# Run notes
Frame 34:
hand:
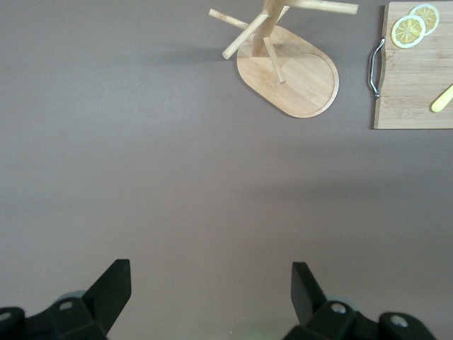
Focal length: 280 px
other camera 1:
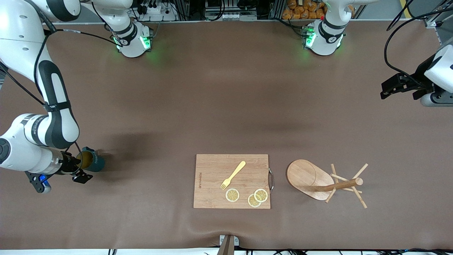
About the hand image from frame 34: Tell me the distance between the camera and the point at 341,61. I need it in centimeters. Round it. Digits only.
55
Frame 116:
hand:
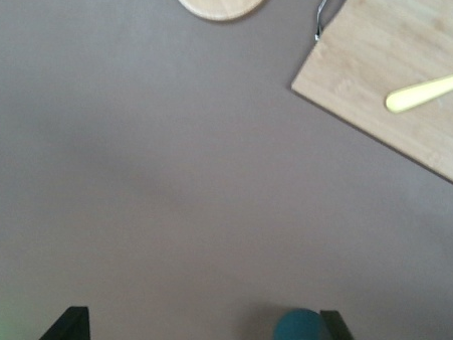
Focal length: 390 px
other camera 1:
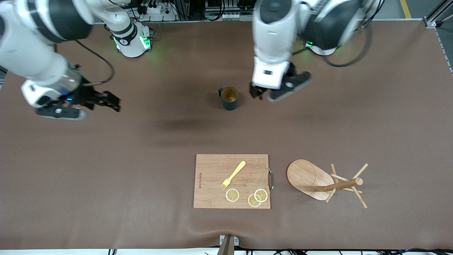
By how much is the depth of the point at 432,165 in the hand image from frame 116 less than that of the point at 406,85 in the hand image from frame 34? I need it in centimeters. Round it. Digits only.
9
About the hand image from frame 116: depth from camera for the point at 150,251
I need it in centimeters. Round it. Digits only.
53
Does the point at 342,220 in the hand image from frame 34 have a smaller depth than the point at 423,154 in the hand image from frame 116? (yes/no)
No
